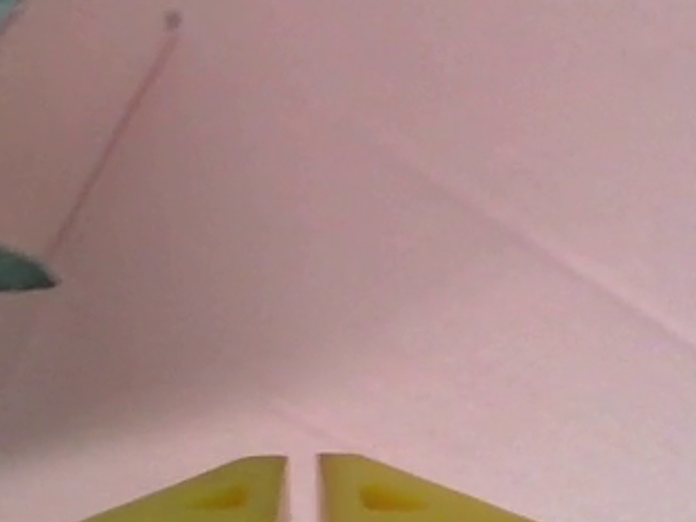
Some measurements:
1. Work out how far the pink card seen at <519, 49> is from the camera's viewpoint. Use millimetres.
136mm
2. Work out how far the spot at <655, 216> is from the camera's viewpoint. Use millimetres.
150mm
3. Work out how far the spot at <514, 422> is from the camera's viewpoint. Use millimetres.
147mm
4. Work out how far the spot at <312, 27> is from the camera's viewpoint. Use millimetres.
125mm
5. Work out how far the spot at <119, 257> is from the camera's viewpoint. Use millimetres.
121mm
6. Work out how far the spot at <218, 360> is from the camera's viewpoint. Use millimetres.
129mm
